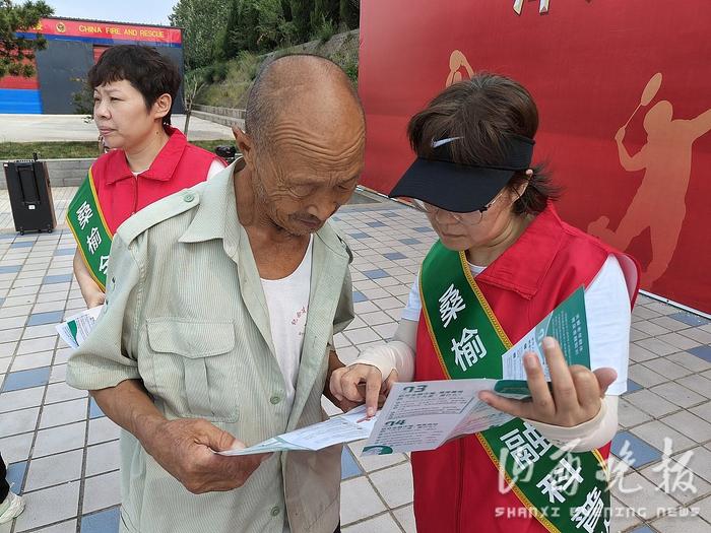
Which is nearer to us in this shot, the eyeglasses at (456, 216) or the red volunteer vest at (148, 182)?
the eyeglasses

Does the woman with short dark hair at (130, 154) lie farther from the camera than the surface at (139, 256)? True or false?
true

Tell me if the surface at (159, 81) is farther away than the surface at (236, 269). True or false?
true

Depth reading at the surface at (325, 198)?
92 centimetres

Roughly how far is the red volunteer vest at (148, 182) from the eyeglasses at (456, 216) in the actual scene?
86 centimetres

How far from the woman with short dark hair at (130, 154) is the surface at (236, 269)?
81 centimetres

